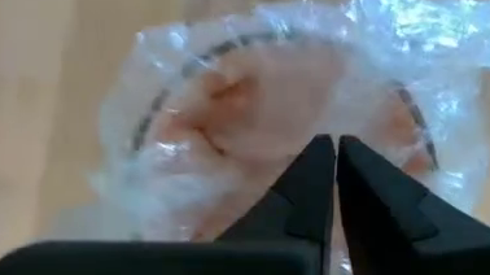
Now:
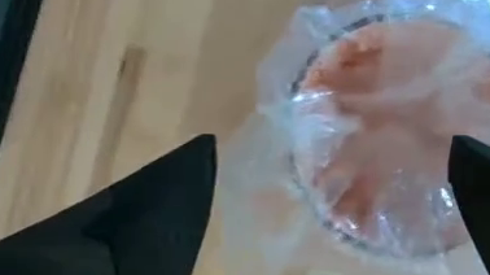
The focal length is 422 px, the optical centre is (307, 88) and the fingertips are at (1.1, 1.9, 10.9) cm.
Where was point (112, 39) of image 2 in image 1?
out of view
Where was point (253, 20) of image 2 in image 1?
[124, 28]
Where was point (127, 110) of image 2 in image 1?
out of view
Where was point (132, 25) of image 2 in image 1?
out of view
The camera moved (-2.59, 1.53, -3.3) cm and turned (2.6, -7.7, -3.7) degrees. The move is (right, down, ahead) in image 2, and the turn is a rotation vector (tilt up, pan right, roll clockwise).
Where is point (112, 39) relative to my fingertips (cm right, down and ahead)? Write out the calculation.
Match in image 1: out of view, so can't triangulate
Estimated depth: about 24.6 cm
Right of the camera = (x - centre x) * depth / focal length = (112 - 307) * 24.6 / 422 = -11.4 cm
Down from the camera = (y - centre y) * depth / focal length = (39 - 88) * 24.6 / 422 = -2.9 cm
From the fingertips = (right, down, depth) - fingertips = (-11.4, -2.9, 24.6) - (1.1, 1.9, 10.9) = (-12.5, -4.8, 13.7) cm
Is that point where the fingertips would close? no
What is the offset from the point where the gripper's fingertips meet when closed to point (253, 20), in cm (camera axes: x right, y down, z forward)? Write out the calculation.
Match in image 1: (124, 28)
Lens distortion: small
With the camera's turn undone = (124, 28) rotated by (-2.6, 7.7, 3.7) degrees = (192, 40)
Parallax in x = 192 - 253 = -61 px
Pixels from centre = 192 - 307 = -115 px
Depth = (focal length * move right - pixels from centre * move ahead) / parallax = (422 * (-2.59) - (-115) * (-3.3)) / (-61) = (-1092.98 - 379.5) / (-61) = -1472.48 / (-61) = 24.1 cm
Right of the camera = (x - centre x) * depth / focal length = (253 - 307) * 24.1 / 422 = -3.1 cm
Down from the camera = (y - centre y) * depth / focal length = (20 - 88) * 24.1 / 422 = -3.9 cm
From the fingertips = (right, down, depth) - fingertips = (-3.1, -3.9, 24.1) - (1.1, 1.9, 10.9) = (-4.2, -5.8, 13.2) cm
Is that point where the fingertips would close? no
